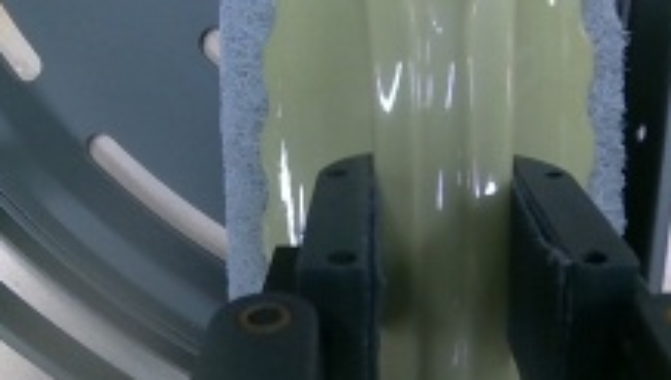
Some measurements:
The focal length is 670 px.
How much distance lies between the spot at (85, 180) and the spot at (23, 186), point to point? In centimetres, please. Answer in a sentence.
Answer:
The distance from the spot at (85, 180) to the spot at (23, 186) is 1.6cm.
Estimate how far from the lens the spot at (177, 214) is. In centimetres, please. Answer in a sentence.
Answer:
In camera coordinates, the spot at (177, 214) has a depth of 17.8cm.
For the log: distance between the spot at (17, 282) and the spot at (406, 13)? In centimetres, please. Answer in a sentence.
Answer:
The segment joining the spot at (17, 282) and the spot at (406, 13) has a length of 14.2cm.
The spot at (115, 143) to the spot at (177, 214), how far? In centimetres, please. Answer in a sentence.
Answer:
The spot at (177, 214) lies at a distance from the spot at (115, 143) of about 2.4cm.
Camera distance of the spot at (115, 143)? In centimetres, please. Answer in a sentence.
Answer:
The distance between the lens and the spot at (115, 143) is 17.7cm.
